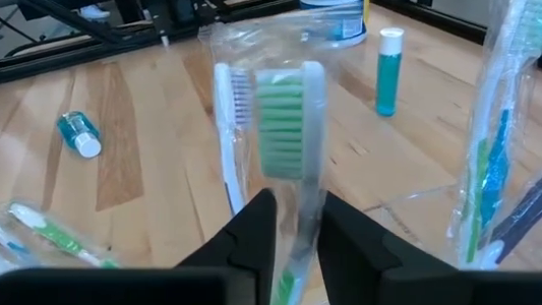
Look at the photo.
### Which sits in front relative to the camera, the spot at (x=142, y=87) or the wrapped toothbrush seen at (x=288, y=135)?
the wrapped toothbrush seen at (x=288, y=135)

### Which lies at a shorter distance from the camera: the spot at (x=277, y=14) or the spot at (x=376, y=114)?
the spot at (x=376, y=114)

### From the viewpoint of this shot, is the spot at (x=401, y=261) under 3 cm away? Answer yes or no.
no

